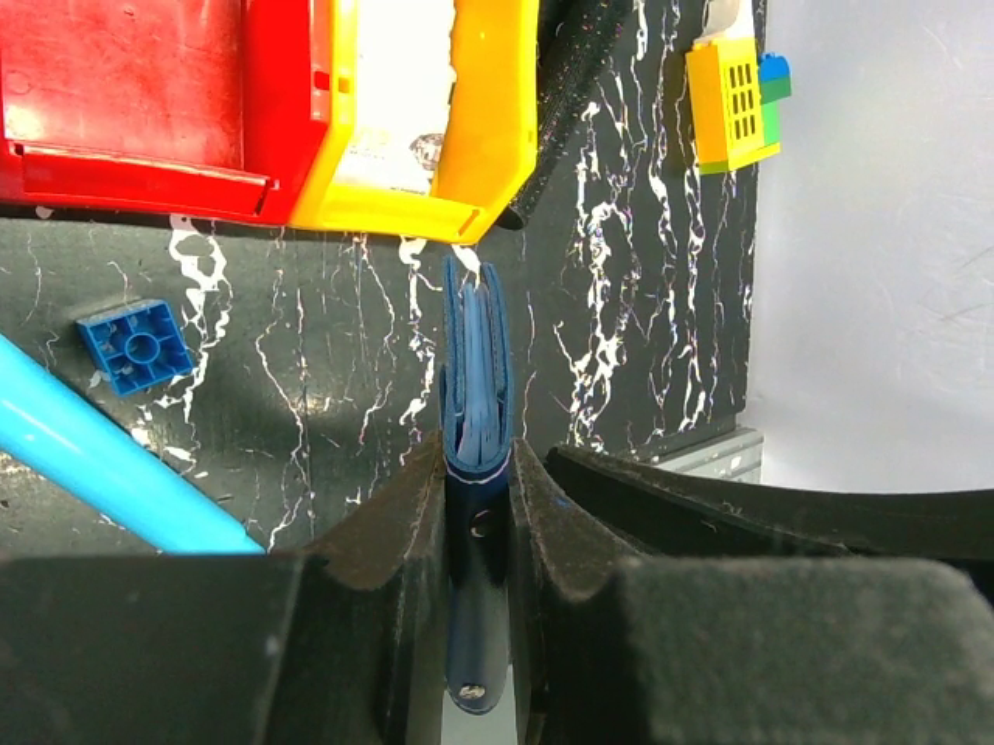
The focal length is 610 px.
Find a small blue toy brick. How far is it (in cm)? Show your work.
Position in the image: (135, 345)
Endpoints: (121, 306), (150, 386)
Size in pixels = √((150 - 121)² + (386 - 306)²) = 85 px
Actual size ≈ 3.6 cm
Distance from the camera = focal length · actual size / size in pixels = 610 · 3.6 / 85 = 25.8 cm
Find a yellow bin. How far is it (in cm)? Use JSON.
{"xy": [488, 148], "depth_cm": 34.7}
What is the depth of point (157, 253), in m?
0.29
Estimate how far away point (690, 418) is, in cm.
61.8
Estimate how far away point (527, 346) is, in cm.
45.7
